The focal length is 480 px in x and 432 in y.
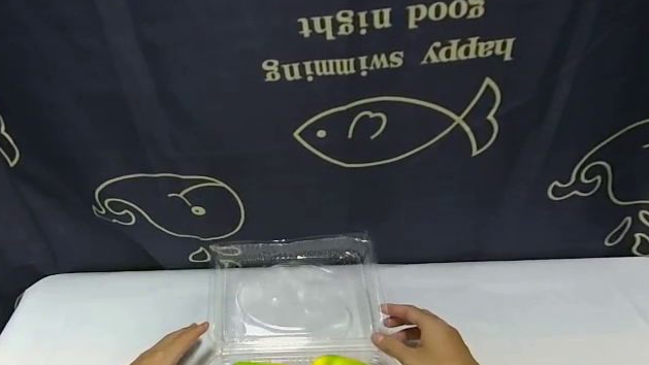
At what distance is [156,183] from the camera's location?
61.1cm

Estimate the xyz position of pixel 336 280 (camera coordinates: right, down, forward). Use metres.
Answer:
(0.016, 0.155, 0.685)

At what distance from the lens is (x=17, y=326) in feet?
2.156

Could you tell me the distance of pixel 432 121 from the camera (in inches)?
23.08

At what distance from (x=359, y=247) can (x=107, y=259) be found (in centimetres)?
40.5

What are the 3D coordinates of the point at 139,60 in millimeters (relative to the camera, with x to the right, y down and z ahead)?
(-192, -142, 490)

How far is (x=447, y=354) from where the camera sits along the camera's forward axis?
0.515m

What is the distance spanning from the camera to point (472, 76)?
21.95 inches

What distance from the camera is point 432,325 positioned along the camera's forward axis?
55.1 cm

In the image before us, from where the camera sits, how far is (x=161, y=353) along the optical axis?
1.700 feet

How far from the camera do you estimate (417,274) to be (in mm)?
776

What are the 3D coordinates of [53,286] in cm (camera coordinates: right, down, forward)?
(-44.7, 19.1, 72.6)

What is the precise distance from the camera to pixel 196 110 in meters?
0.535

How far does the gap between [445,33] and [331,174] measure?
0.209m
